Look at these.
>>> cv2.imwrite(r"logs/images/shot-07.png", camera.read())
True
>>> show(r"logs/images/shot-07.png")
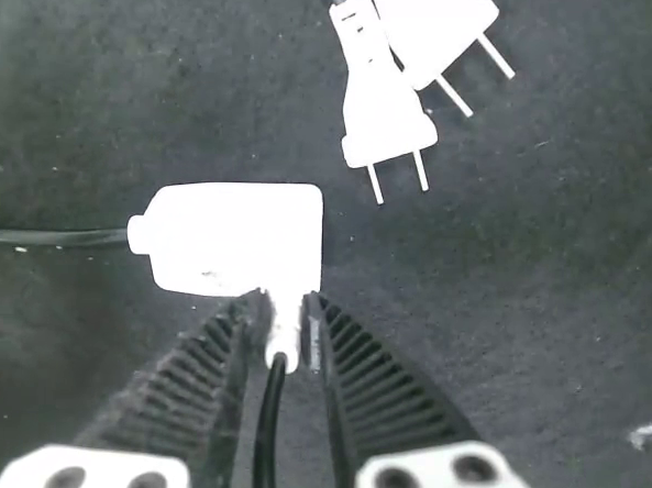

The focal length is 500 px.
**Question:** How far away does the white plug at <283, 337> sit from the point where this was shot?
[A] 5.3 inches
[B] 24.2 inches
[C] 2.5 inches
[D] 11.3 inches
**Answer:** A

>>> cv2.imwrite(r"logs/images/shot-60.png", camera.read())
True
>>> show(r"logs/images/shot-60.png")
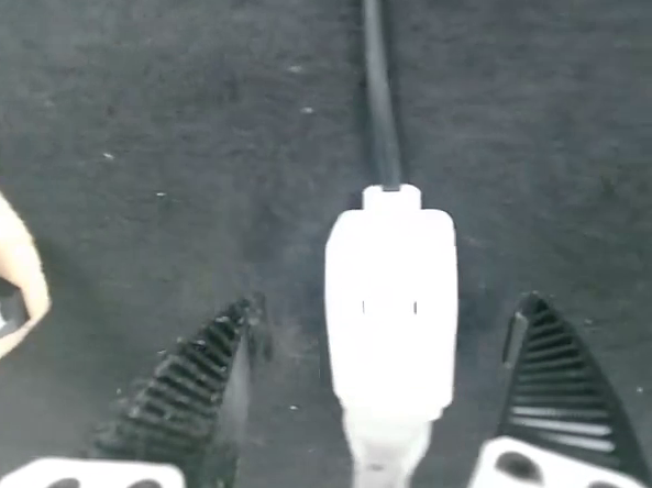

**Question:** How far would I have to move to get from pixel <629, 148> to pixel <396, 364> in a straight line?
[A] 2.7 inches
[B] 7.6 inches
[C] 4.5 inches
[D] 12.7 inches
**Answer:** A

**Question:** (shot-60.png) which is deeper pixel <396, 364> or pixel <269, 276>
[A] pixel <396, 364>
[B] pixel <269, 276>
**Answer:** B

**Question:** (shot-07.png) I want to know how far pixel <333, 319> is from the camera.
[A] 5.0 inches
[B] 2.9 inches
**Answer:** A

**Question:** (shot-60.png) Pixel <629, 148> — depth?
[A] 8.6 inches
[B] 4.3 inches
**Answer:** B

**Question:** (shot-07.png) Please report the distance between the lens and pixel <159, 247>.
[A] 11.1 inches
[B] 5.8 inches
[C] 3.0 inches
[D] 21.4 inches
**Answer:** B

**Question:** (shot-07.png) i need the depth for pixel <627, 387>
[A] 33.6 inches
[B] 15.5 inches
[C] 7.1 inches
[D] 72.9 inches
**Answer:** C

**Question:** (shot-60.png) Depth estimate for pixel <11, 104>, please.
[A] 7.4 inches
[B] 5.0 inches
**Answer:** B

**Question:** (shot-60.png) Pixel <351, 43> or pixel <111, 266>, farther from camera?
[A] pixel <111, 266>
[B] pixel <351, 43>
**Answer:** A

